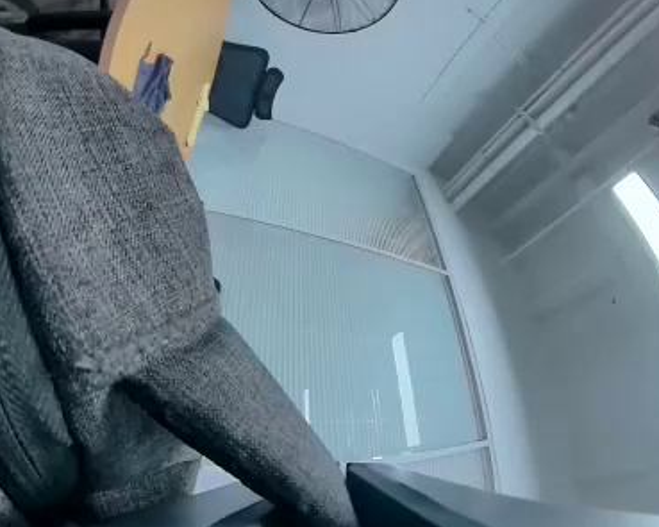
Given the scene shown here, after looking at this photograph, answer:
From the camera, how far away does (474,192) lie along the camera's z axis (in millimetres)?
2129

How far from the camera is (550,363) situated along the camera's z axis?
171.3 cm

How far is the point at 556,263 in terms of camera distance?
6.404 ft

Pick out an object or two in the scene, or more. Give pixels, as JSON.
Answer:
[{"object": "grey bag", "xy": [2, 270]}]

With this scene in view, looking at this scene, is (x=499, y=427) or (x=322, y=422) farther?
(x=499, y=427)

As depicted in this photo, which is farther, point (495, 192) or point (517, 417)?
point (495, 192)

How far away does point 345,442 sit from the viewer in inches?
34.19

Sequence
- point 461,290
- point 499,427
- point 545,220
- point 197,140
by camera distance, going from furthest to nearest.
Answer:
point 545,220, point 461,290, point 197,140, point 499,427

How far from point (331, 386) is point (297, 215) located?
0.882 meters

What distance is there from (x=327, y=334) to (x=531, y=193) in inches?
89.35

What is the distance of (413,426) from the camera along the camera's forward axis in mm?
1020

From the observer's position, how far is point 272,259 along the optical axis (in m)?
1.211

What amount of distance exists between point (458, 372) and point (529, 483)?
887mm

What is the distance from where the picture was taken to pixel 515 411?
1.289 metres

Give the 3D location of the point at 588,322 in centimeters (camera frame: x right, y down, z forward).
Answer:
(199.7, 33.8, 155.0)

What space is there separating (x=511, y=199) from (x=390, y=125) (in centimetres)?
131.2

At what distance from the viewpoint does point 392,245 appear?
1636 millimetres

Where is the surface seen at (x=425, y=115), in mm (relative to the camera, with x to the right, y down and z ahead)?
(760, -1242, 2103)
